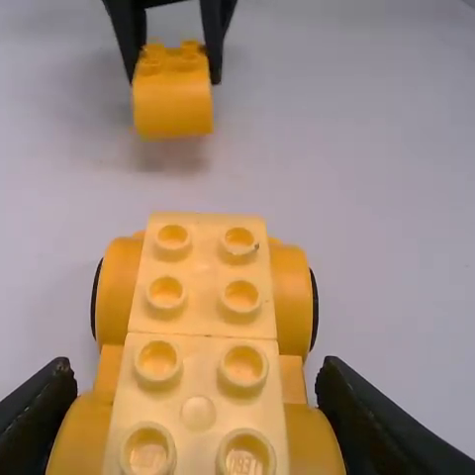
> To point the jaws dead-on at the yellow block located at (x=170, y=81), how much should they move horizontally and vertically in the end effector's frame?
Move 0.8 centimeters left and 6.2 centimeters up.
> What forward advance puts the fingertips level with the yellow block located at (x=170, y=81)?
Still 10.0 centimeters.
